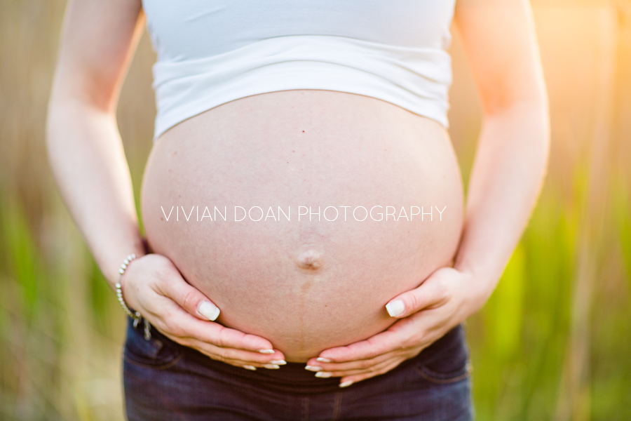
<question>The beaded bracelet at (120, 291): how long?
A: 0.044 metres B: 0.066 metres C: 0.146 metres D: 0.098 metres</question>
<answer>B</answer>
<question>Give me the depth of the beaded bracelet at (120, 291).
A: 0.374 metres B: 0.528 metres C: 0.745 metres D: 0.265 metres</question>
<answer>B</answer>
